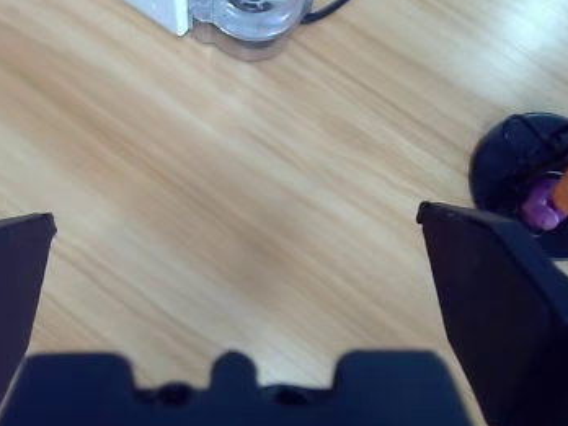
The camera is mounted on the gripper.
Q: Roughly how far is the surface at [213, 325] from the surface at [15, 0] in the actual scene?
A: 0.284 m
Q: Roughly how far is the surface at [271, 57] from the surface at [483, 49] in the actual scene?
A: 0.166 m
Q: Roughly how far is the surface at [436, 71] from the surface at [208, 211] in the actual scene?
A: 0.206 m
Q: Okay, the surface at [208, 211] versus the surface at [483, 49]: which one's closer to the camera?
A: The surface at [208, 211]
